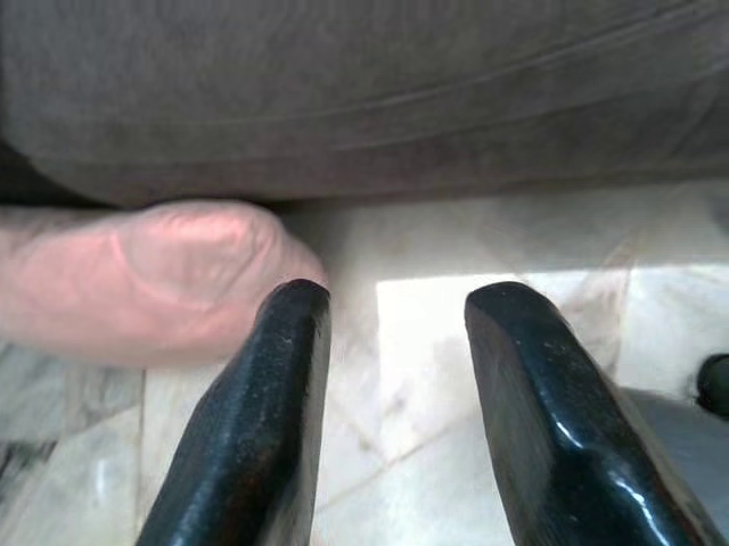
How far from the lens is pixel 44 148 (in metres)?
0.36

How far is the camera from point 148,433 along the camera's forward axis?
74.4cm

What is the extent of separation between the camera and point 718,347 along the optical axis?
595mm

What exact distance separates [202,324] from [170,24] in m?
0.30

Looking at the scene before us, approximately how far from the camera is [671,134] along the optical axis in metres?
0.36

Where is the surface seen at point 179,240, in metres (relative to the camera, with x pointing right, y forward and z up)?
(-0.164, 0.401, 0.026)

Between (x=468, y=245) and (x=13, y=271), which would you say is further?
(x=468, y=245)

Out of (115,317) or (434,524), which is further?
(434,524)

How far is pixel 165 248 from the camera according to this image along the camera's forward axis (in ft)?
1.34

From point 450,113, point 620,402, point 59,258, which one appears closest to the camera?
point 620,402

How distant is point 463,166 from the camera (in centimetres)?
40.5

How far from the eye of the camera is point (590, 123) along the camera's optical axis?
13.53 inches

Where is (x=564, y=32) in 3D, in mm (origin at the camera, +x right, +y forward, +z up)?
(120, 275, 144)

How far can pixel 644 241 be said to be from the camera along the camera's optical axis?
0.63 meters

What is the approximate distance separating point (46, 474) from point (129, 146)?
2.383 feet

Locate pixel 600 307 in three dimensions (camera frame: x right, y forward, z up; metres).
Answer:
(0.323, 0.628, -0.053)

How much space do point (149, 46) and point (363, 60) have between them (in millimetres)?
139

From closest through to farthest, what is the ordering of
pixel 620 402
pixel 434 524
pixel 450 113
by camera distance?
pixel 620 402, pixel 450 113, pixel 434 524

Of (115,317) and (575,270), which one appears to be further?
(575,270)

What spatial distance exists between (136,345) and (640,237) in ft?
2.18

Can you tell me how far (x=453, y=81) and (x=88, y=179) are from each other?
319mm

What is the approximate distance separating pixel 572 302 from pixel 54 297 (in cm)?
62.6

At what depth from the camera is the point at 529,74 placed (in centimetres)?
29.8
